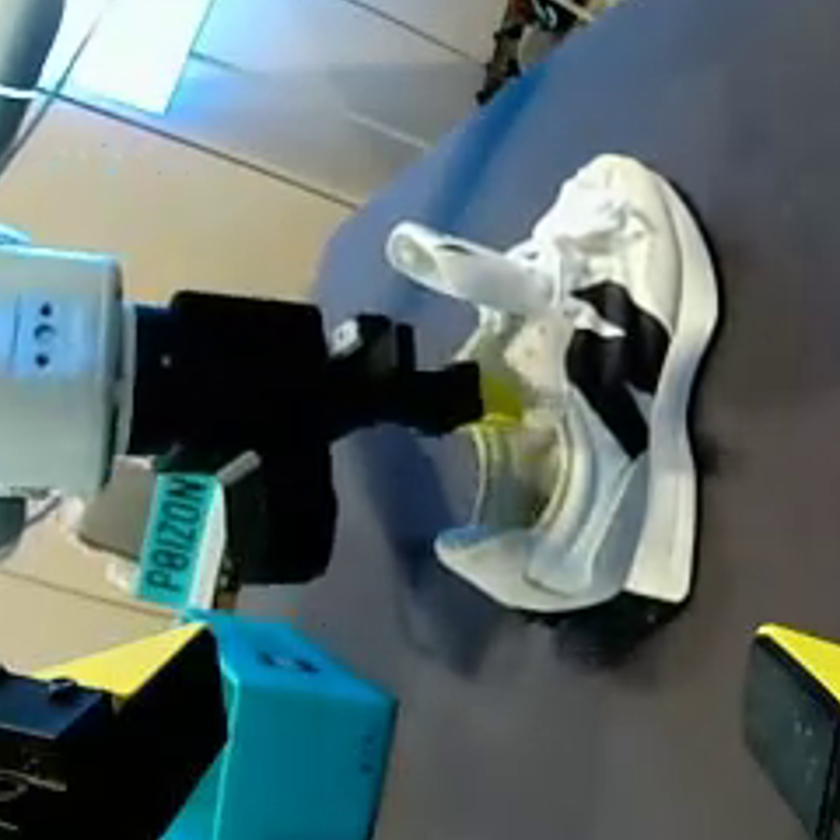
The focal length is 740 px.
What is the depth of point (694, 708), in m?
0.330
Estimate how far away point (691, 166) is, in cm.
46.6
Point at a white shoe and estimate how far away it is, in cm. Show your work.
Location: (600, 316)
Edges: (545, 220), (604, 600)
Size in pixels = √((604 − 545)² + (600 − 220)²) = 385 px
True size ≈ 20.6 cm
Distance = focal length × true size ÷ size in pixels = 740 × 20.6 ÷ 385 = 39.6 cm
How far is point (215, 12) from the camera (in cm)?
225.0
